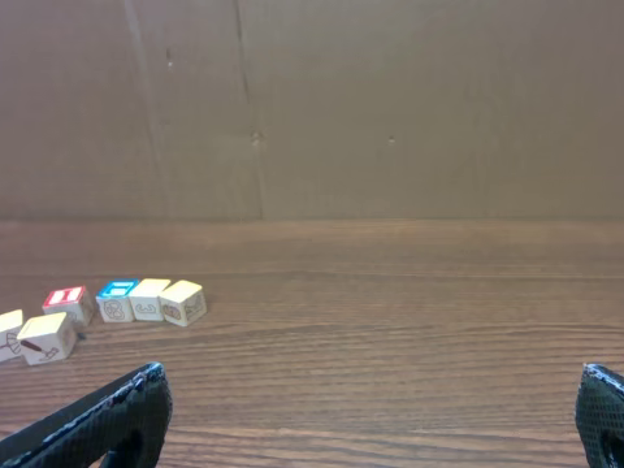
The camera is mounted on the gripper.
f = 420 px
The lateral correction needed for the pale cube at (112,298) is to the left.
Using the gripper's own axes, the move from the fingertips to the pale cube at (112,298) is 9.9 inches to the left, 6.1 inches down and 10.6 inches forward.
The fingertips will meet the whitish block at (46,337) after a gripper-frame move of 11.0 inches to the left, 6.3 inches down and 8.4 inches forward.
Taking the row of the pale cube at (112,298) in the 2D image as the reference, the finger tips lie below it.
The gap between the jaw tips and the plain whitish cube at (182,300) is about 14.0 inches.
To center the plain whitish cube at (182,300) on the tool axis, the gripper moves 7.1 inches to the left and 6.1 inches down.
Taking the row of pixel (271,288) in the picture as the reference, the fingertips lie below it.
